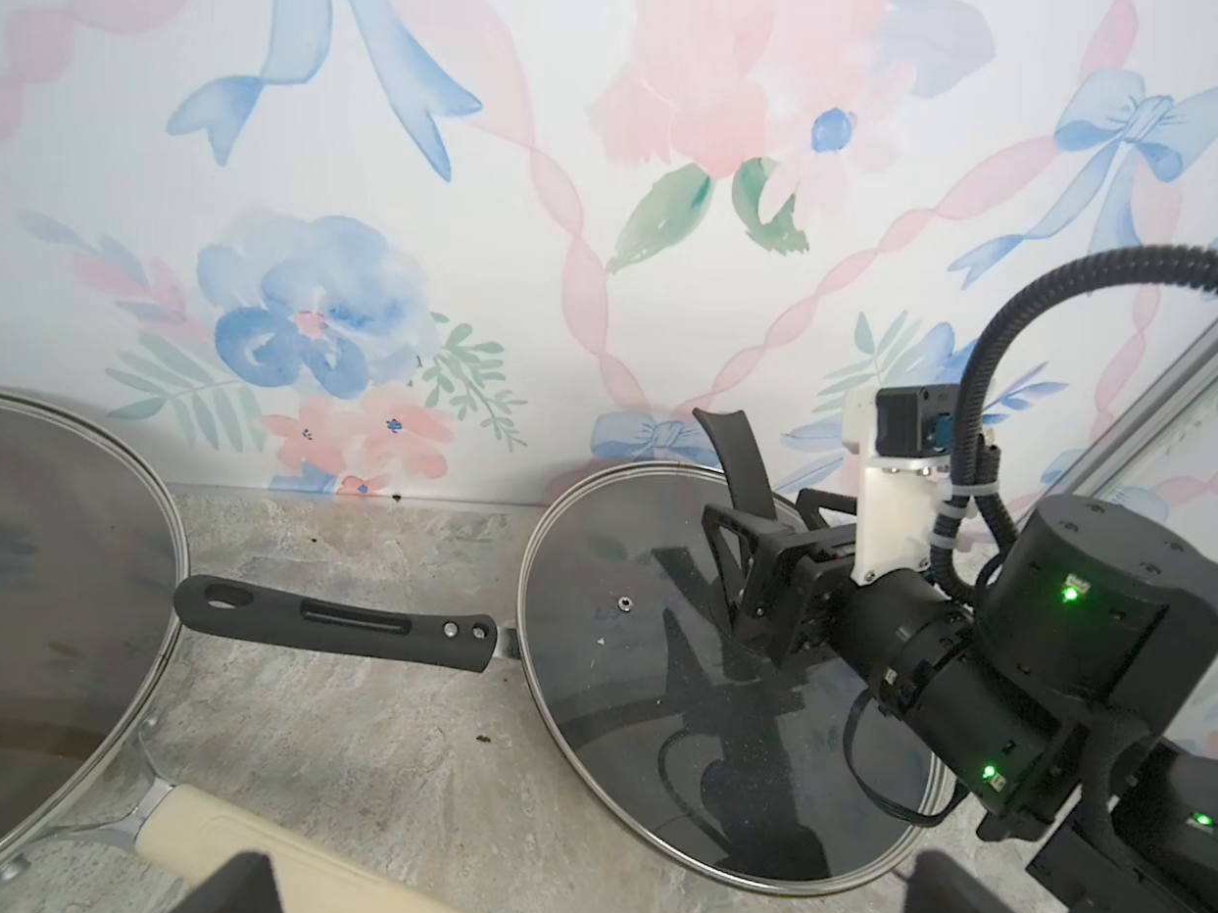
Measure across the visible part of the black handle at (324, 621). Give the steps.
Actual size ≈ 16.7 cm
Opposite edges: (174, 600), (494, 646)
Size in pixels = √((494 - 174)² + (646 - 600)²) = 323 px
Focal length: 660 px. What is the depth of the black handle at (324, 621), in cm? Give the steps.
Distance = focal length · actual size / size in pixels = 660 · 16.7 / 323 = 34.1 cm
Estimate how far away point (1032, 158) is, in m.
0.483
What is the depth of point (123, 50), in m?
0.345
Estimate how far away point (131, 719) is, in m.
0.311
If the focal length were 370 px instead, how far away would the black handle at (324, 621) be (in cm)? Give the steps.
Distance = focal length · actual size / size in pixels = 370 · 16.7 / 323 = 19.1 cm
